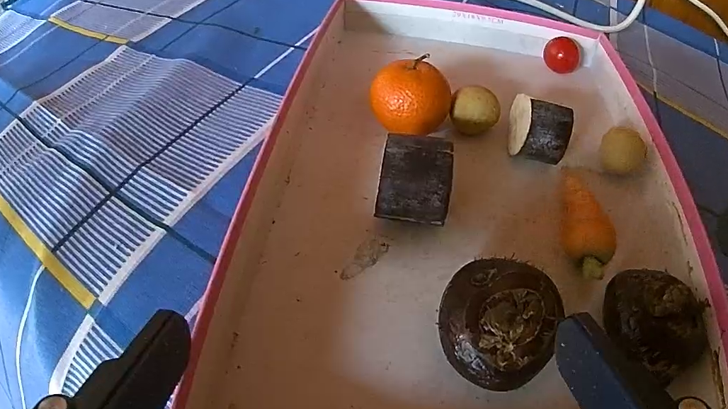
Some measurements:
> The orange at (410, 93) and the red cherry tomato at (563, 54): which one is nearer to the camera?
orange
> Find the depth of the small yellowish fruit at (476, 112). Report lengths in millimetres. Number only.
207
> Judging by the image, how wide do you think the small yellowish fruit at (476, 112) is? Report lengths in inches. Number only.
1.0
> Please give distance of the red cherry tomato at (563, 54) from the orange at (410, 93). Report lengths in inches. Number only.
5.3
